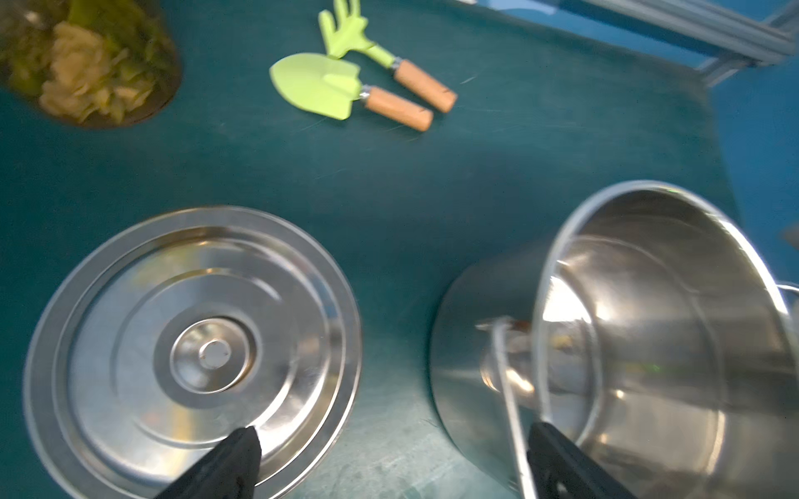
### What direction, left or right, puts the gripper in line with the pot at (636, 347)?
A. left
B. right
B

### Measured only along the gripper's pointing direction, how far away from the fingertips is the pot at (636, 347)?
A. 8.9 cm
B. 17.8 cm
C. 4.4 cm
B

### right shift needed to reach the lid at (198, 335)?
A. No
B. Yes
A

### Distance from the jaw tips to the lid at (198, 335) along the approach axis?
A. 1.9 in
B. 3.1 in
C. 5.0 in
C

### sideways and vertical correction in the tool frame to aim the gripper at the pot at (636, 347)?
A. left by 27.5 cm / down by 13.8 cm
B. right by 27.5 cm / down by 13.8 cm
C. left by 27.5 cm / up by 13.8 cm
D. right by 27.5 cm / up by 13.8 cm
B

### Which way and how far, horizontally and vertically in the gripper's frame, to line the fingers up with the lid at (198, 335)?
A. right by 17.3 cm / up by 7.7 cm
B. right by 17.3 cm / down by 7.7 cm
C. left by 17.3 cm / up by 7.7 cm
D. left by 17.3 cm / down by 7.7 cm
D

